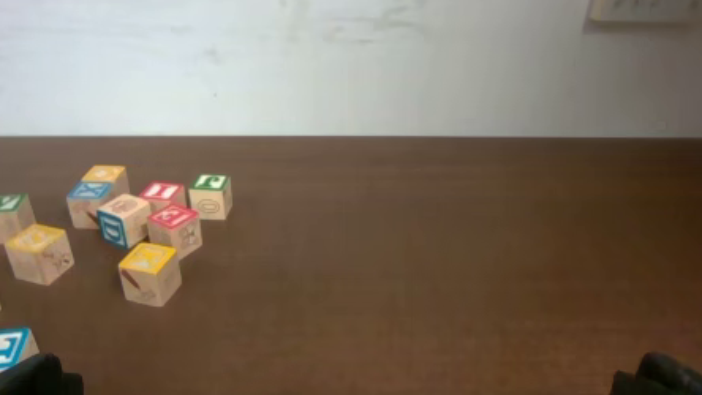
measured depth of point (119, 59) (centimetres) = 56.0
measured depth of point (462, 323) (centimetres) = 35.5
measured depth of point (445, 90) (centimetres) = 61.6
measured depth of point (294, 27) (centimetres) = 56.2
measured depth of point (155, 127) (centimetres) = 60.4
measured depth of point (511, 84) (centimetres) = 62.0
point (236, 35) depth (from camera) (centimetres) = 56.0
